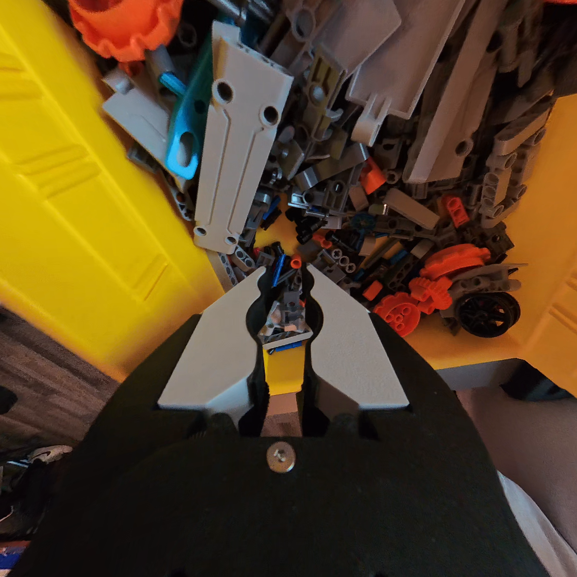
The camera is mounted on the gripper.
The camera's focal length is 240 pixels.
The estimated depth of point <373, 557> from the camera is 3.8 centimeters.
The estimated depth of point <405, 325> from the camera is 18.6 centimeters.
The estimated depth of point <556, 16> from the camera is 7.9 centimeters.
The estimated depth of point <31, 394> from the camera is 169.7 centimeters.
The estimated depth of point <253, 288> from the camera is 11.0 centimeters.
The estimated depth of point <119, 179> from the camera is 9.7 centimeters.
